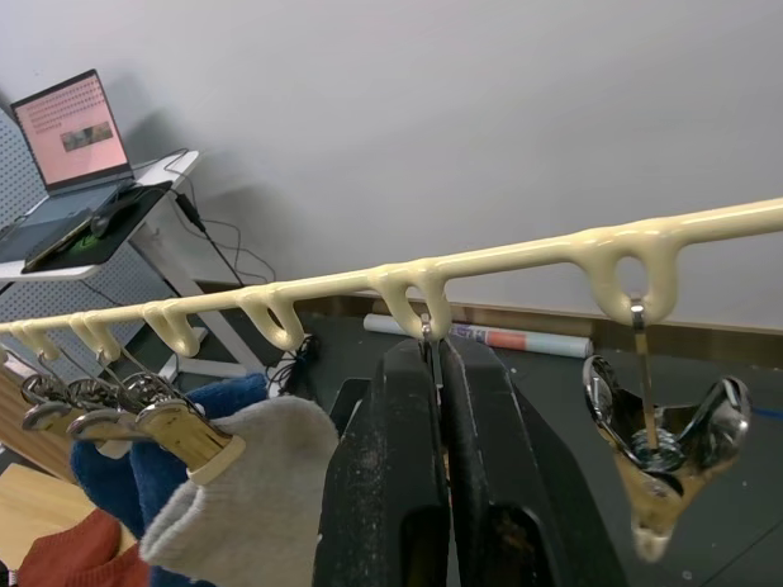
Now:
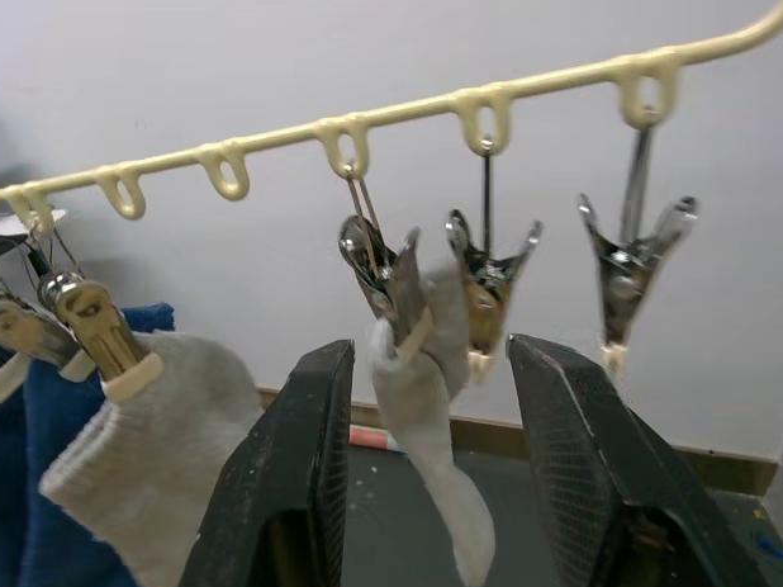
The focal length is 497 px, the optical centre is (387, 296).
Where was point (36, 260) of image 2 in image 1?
[183, 202]
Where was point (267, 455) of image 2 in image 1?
on the gripper
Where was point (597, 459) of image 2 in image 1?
on the gripper
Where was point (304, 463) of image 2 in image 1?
on the gripper
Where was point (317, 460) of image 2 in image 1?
on the gripper
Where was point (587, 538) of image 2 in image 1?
on the gripper
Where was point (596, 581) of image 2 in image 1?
on the gripper
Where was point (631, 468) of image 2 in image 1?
on the gripper
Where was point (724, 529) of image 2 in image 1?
on the gripper
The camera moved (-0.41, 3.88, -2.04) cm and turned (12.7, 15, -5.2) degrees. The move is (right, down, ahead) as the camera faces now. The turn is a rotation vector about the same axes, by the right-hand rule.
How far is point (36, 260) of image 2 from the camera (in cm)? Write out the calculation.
Match in image 1: (183, 202)
Lens distortion: small
With the camera's turn undone = (183, 202) rotated by (-12.7, -15, 5.2) degrees = (22, 281)
Shift in y = 281 − 260 = 21 px
Pixels from centre = 281 − 296 = -15 px
Depth = (focal length × move down − pixels from centre × move ahead) ÷ shift = (497 × 3.88 − (-15) × (-2.04)) ÷ 21 = (1928.36 − 30.6) ÷ 21 = 1897.76 ÷ 21 = 90.4 cm
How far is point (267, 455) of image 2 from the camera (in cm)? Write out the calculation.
Match in image 1: it moves with the camera, so can't triangulate
Depth ≈ 6.8 cm
